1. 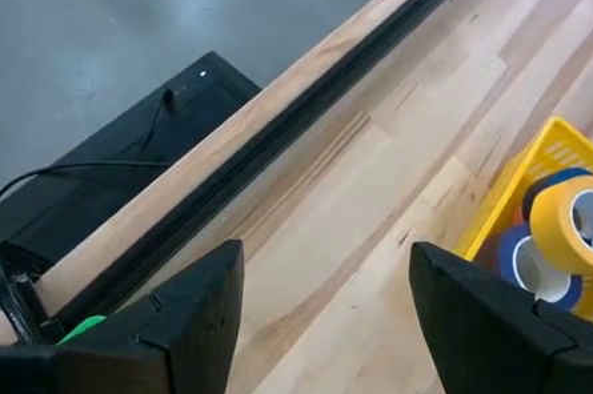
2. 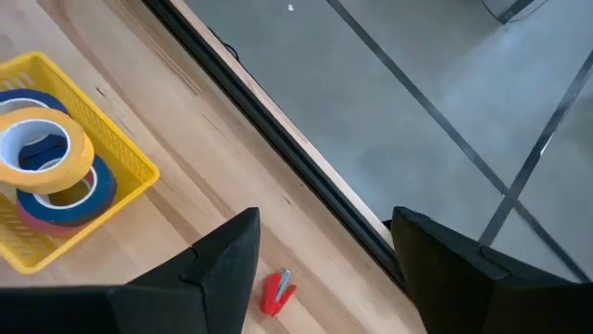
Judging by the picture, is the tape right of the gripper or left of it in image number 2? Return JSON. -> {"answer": "left"}
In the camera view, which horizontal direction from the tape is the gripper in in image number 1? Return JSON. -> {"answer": "left"}
